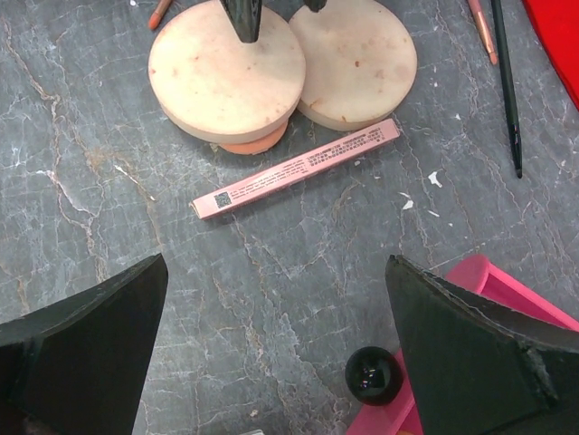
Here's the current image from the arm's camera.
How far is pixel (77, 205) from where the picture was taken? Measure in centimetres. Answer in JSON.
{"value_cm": 23.3}
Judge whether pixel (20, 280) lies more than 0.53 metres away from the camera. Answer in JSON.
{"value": false}
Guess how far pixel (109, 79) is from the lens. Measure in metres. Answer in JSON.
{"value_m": 0.244}
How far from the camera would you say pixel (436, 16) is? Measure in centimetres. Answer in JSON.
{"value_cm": 27.1}
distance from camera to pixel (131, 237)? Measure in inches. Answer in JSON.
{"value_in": 9.2}
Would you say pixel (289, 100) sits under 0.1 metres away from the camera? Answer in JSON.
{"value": false}
